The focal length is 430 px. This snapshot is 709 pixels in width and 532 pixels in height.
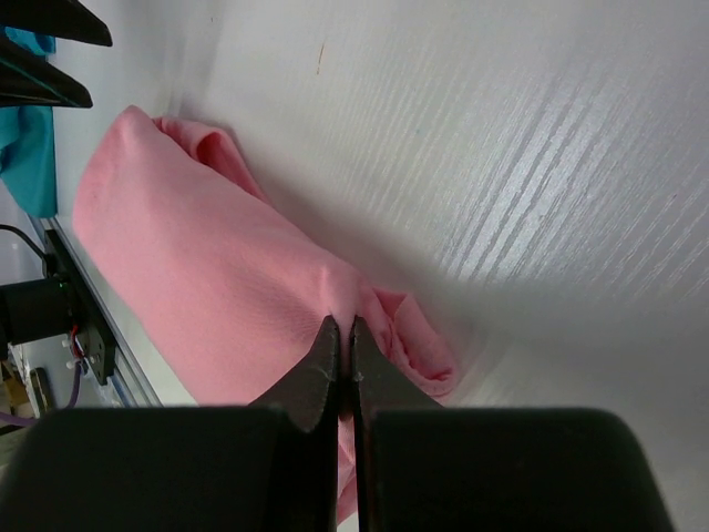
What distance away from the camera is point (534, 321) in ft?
0.41

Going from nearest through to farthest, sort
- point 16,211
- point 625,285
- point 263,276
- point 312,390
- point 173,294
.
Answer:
1. point 312,390
2. point 625,285
3. point 263,276
4. point 173,294
5. point 16,211

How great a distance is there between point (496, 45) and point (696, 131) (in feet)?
0.18

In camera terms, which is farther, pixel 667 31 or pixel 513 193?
pixel 513 193

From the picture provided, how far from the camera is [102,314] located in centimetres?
42.6

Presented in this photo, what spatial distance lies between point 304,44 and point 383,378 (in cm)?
13.9

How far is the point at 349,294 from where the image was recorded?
0.14 meters

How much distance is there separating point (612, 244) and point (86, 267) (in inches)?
18.78

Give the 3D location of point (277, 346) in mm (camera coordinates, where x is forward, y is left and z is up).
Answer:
(158, 27, -29)

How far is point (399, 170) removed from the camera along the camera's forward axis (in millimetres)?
149

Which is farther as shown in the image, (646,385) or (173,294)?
(173,294)

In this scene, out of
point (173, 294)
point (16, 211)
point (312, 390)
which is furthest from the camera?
point (16, 211)

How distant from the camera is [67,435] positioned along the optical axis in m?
0.03

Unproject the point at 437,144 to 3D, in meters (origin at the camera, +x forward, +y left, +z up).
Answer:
(0.137, -0.027, 0.039)

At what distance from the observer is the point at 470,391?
145 mm

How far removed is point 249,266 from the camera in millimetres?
165

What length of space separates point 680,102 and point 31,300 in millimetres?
515

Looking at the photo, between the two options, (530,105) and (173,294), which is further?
(173,294)

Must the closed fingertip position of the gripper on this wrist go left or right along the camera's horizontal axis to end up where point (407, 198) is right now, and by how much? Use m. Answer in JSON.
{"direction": "right", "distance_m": 0.021}

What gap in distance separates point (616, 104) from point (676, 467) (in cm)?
8.9

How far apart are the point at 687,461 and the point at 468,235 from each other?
79mm

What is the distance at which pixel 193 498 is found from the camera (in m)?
0.03

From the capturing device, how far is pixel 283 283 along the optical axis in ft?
0.52

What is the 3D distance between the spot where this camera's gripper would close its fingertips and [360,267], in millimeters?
30

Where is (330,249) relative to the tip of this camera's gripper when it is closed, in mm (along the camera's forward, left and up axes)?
(31, 7, 28)

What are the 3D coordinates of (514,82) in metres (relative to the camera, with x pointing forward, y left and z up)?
(0.117, -0.044, 0.050)

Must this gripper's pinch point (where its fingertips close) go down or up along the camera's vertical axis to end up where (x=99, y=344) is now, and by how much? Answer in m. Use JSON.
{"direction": "down", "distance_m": 0.054}
